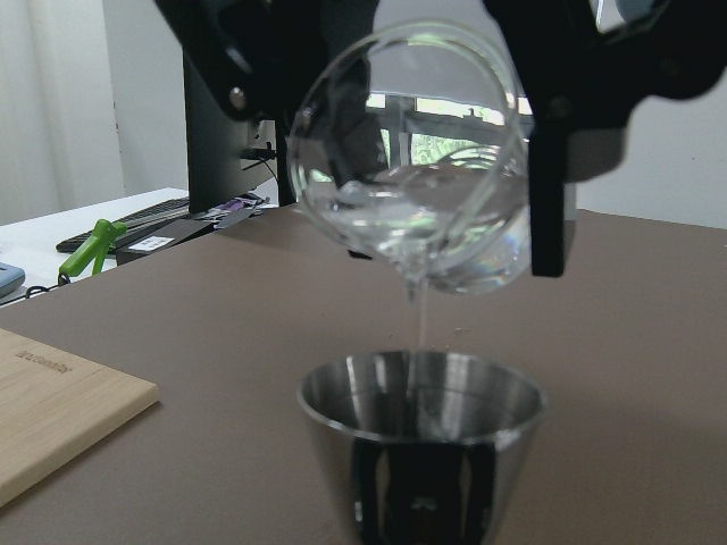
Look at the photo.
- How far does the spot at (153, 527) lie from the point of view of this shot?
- The depth of the spot at (153, 527) is 0.342 m.
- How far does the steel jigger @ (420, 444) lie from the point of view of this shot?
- The depth of the steel jigger @ (420, 444) is 0.098 m.
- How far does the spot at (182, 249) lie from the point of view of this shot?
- The depth of the spot at (182, 249) is 0.870 m.
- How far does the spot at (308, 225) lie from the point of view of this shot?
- The depth of the spot at (308, 225) is 1.029 m.
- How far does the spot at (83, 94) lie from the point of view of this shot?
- The depth of the spot at (83, 94) is 2.197 m.
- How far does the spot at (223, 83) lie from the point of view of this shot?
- The depth of the spot at (223, 83) is 0.126 m.
